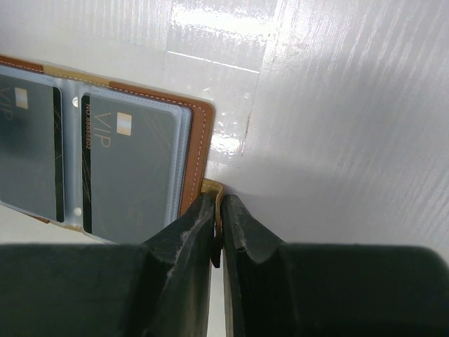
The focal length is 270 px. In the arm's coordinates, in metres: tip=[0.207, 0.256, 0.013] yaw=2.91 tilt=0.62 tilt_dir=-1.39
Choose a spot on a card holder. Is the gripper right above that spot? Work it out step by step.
Card holder: pixel (153, 129)
Spot straight below the gripper: (221, 198)
Gap right in the image ≈ -0.037 m
Gap up in the image ≈ 0.038 m
Image right, in the arm's axes = (cos(yaw), sin(yaw)) = (cos(2.91), sin(2.91)) = (-0.973, 0.230)
Image up, in the arm's axes = (-sin(yaw), cos(yaw)) = (-0.230, -0.973)
Move = gap right · image right + gap up · image up = -0.037 · (-0.973, 0.230) + 0.038 · (-0.230, -0.973) = (0.027, -0.045) m
New position = tip + move = (0.207, 0.256) + (0.027, -0.045) = (0.234, 0.211) m
Length of the move = √(0.027² + (-0.045)²) = 0.052 m
Lined up (within 0.02 m)? 0.052 ≥ 0.02, so no
